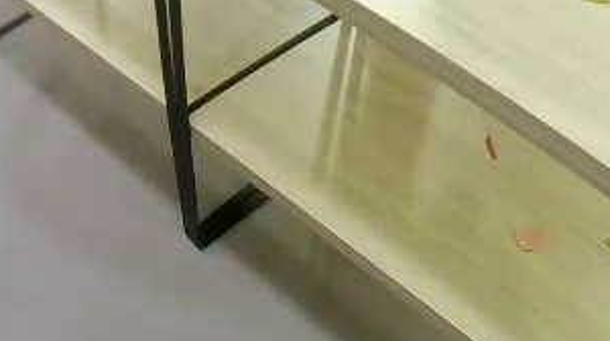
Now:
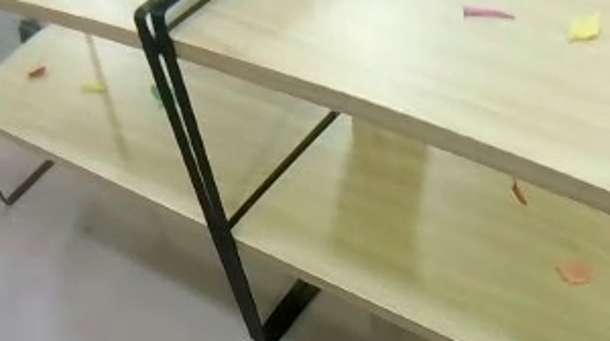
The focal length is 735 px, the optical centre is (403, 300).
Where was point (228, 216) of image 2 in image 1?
[189, 101]
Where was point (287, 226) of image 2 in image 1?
[249, 125]
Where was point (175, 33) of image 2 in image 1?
out of view
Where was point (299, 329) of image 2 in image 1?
[236, 235]
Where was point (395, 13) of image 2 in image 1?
out of view
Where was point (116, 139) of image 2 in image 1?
[98, 3]
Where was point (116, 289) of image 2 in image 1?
[63, 156]
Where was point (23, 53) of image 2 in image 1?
out of view
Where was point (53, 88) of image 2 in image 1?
out of view
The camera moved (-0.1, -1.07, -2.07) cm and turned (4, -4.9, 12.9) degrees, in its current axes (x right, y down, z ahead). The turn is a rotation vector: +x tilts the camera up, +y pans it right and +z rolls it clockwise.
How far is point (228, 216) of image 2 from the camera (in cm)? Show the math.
In image 1: (189, 101)
Lens distortion: too large to triangulate
Estimated depth ≈ 55.7 cm
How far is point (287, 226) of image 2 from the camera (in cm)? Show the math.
In image 1: (249, 125)
Lens distortion: too large to triangulate
Estimated depth ≈ 54.8 cm
